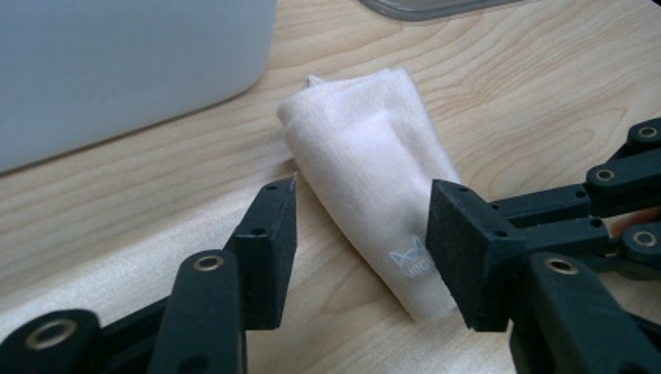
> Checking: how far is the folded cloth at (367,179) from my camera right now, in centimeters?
9.9 centimeters.
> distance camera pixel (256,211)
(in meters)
0.081 meters.
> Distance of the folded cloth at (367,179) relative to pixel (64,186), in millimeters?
105 millimeters.
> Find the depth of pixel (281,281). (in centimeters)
8.0 centimeters.
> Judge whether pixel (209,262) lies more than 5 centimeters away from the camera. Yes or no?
Yes.
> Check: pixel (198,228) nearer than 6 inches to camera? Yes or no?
Yes.
